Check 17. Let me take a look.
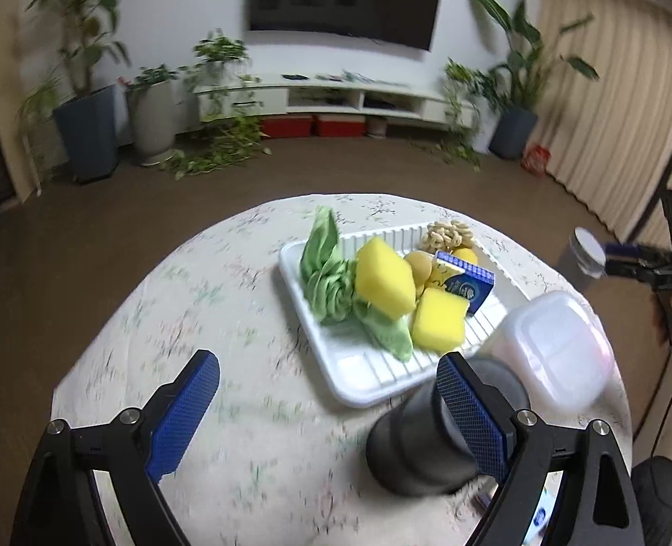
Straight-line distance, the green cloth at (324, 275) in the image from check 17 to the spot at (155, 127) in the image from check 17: 1.582 m.
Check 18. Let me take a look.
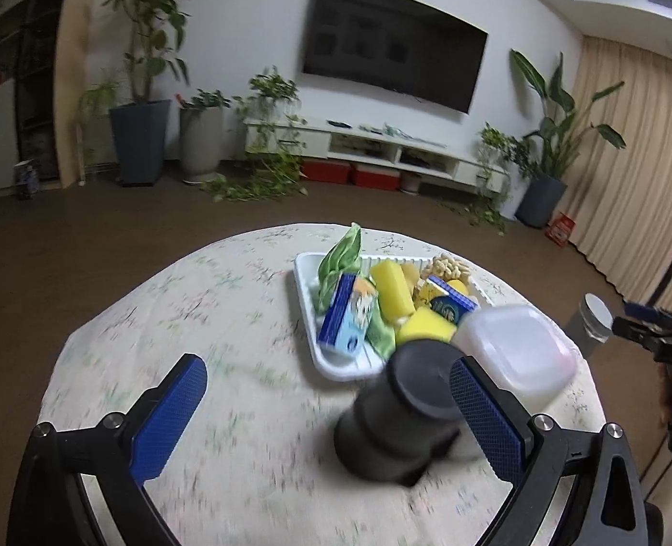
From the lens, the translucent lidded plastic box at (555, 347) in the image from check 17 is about 0.158 m away.
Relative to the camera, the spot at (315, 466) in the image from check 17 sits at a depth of 0.197 m.
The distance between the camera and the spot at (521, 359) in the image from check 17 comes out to 0.155 m.
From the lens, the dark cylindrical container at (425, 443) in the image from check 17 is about 0.138 m away.
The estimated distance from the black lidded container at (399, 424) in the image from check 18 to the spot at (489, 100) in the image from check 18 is 2.643 m.
